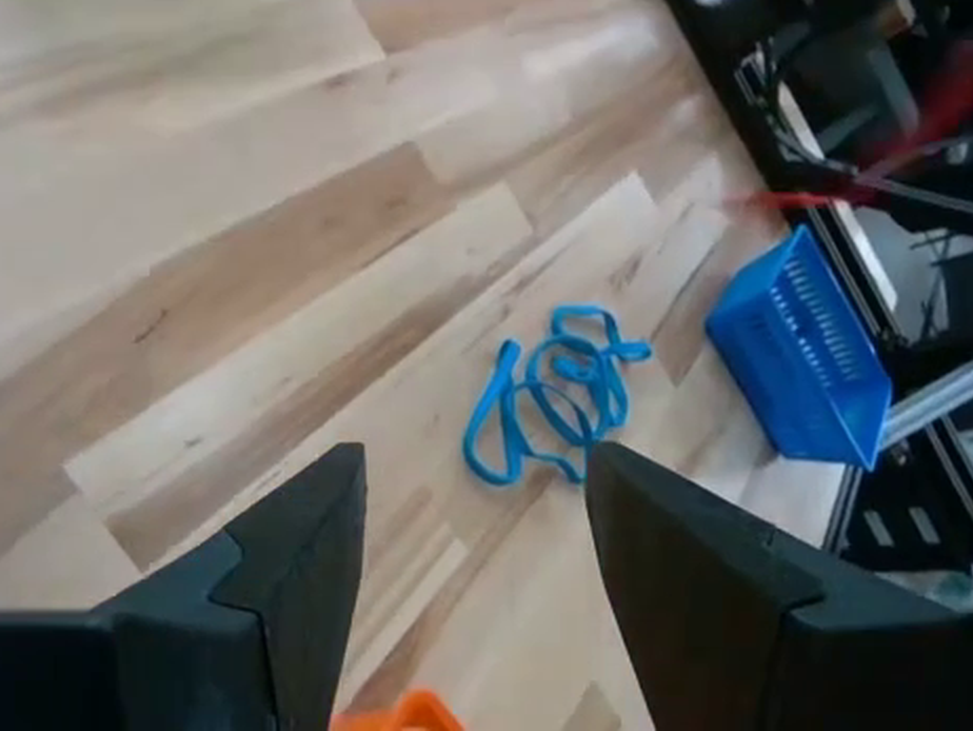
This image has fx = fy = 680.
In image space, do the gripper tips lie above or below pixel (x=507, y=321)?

below

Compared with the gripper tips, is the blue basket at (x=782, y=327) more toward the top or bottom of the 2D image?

top

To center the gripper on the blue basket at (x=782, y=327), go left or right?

right

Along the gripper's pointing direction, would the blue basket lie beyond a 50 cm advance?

no

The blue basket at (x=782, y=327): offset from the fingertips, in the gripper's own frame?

right by 22.8 cm / down by 8.1 cm / forward by 33.8 cm

